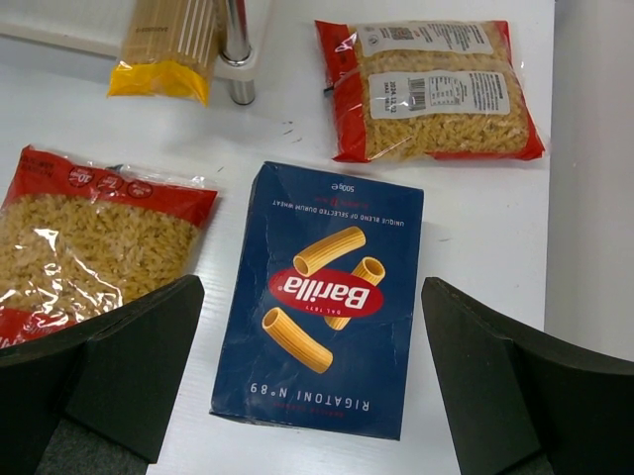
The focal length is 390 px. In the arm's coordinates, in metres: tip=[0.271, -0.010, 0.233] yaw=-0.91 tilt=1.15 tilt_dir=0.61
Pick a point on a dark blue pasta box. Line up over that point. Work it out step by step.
Dark blue pasta box: pixel (321, 317)
Going straight down, the gripper lands at: (297, 315)
Gap right in the picture ≈ 0.018 m
Gap up in the picture ≈ -0.001 m
Picture right, in the arm's axes = (cos(yaw), sin(yaw)) = (cos(-0.91), sin(-0.91)) = (0.614, -0.790)
Picture up, in the arm's axes = (-sin(yaw), cos(yaw)) = (0.790, 0.614)
Move = gap right × picture right + gap up × picture up = 0.018 × (0.614, -0.790) + (-0.001) × (0.790, 0.614) = (0.010, -0.015) m
Target = tip + move = (0.271, -0.010) + (0.010, -0.015) = (0.281, -0.025) m
Distance to move = √(0.010² + (-0.015)²) = 0.018 m
Lined up before moving (within 0.02 m)? 0.018 < 0.02, so yes
